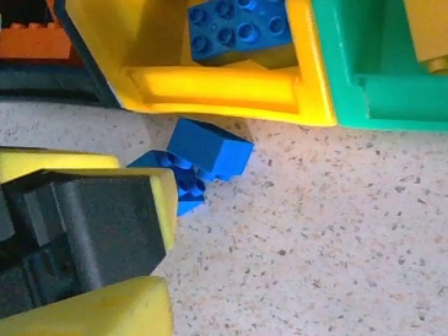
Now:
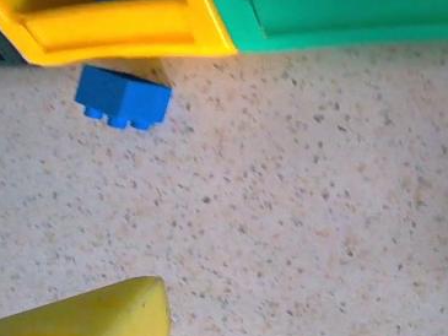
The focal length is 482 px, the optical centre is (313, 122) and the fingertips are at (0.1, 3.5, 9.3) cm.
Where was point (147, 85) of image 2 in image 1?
[237, 142]
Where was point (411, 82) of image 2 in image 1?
out of view
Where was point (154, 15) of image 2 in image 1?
[264, 85]
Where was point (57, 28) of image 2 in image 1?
[163, 83]
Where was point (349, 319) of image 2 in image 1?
out of view
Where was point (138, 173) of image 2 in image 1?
[213, 219]
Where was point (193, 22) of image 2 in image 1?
[302, 97]
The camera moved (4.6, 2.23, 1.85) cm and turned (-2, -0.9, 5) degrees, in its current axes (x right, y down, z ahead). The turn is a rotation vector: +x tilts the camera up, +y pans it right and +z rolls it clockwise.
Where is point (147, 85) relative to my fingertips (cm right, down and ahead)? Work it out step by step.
Match in image 1: (237, 142)
Lens distortion: small
Without the rotation = (237, 142) rotated by (2, 0.9, -5) degrees = (246, 131)
Shift in x = 246 - 147 = 99 px
Pixels from centre = 246 - 313 = -67 px
Depth = (focal length * move right - pixels from centre * move ahead) / shift = (482 * 4.6 - (-67) * 1.85) / 99 = (2217.2 - (-123.95)) / 99 = 2341.15 / 99 = 23.6 cm
Right of the camera = (x - centre x) * depth / focal length = (147 - 313) * 23.6 / 482 = -8.1 cm
Down from the camera = (y - centre y) * depth / focal length = (85 - 122) * 23.6 / 482 = -1.8 cm
Offset = (right, down, depth) - fingertips = (-8.1, -1.8, 23.6) - (0.1, 3.5, 9.3) = (-8.2, -5.3, 14.3) cm
Between the fingers? no
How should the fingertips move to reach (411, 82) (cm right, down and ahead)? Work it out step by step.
Match in image 1: out of view, so can't triangulate
Depth: about 20.4 cm
Right of the camera = (x - centre x) * depth / focal length = (411 - 313) * 20.4 / 482 = 4.1 cm
Down from the camera = (y - centre y) * depth / focal length = (82 - 122) * 20.4 / 482 = -1.7 cm
Offset = (right, down, depth) - fingertips = (4.1, -1.7, 20.4) - (0.1, 3.5, 9.3) = (4.0, -5.2, 11.1) cm
Between the fingers? no
